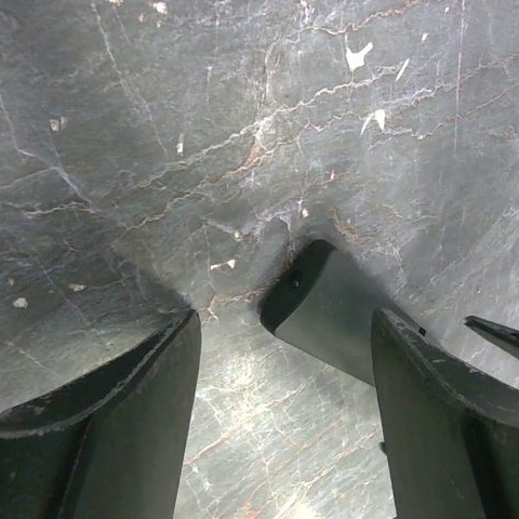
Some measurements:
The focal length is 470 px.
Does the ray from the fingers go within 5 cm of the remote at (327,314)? yes
